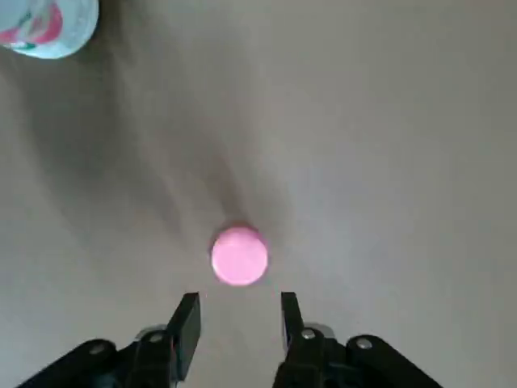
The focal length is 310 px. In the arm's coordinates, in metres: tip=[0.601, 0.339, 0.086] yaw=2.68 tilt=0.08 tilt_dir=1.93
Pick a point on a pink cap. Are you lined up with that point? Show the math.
Pink cap: at (239, 250)
Going straight down, the gripper lands at: (242, 265)
Gap right in the picture: about -0.002 m
Gap up in the picture: about 0.010 m
Picture right, in the arm's axes = (cos(yaw), sin(yaw)) = (cos(2.68), sin(2.68)) = (-0.895, 0.445)
Picture up, in the arm's axes = (-sin(yaw), cos(yaw)) = (-0.445, -0.895)
Move = gap right * picture right + gap up * picture up = -0.002 * (-0.895, 0.445) + 0.010 * (-0.445, -0.895) = (-0.003, -0.010) m
New position = tip + move = (0.601, 0.339) + (-0.003, -0.010) = (0.598, 0.329) m
Length of the move = sqrt((-0.003)^2 + (-0.010)^2) = 0.010 m
Lined up (within 0.02 m)? 0.010 < 0.02, so yes
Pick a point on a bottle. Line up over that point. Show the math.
Bottle: at (40, 28)
Going straight down, the gripper lands at: (242, 265)
Gap right in the picture: about -0.100 m
Gap up in the picture: about 0.139 m
Picture right, in the arm's axes = (cos(yaw), sin(yaw)) = (cos(2.68), sin(2.68)) = (-0.895, 0.445)
Picture up, in the arm's axes = (-sin(yaw), cos(yaw)) = (-0.445, -0.895)
Move = gap right * picture right + gap up * picture up = -0.100 * (-0.895, 0.445) + 0.139 * (-0.445, -0.895) = (0.028, -0.169) m
New position = tip + move = (0.601, 0.339) + (0.028, -0.169) = (0.629, 0.170) m
Length of the move = sqrt(0.028^2 + (-0.169)^2) = 0.171 m
Already lined up (within 0.02 m)? 0.171 >= 0.02, so no
